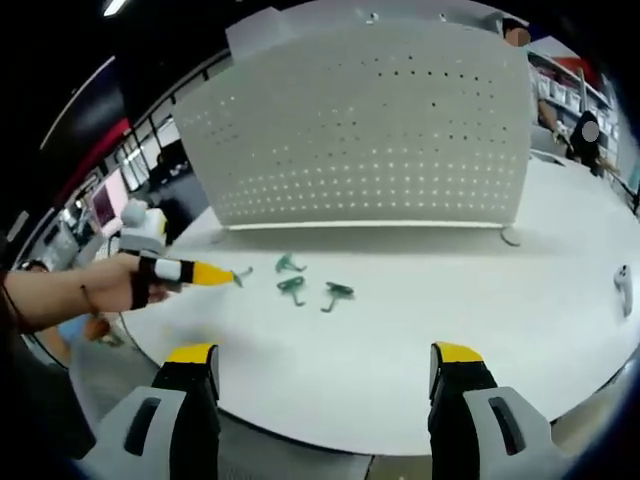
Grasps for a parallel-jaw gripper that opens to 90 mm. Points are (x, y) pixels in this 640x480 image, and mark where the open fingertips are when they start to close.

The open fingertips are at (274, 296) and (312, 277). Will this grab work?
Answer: Yes

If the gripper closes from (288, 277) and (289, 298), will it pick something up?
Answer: Yes

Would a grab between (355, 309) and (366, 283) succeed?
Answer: No

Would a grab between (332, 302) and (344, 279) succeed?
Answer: Yes

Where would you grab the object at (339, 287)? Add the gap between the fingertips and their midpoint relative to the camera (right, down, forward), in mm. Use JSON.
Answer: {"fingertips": [[335, 301], [345, 280]], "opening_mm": 40, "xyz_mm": [25, 63, 309]}

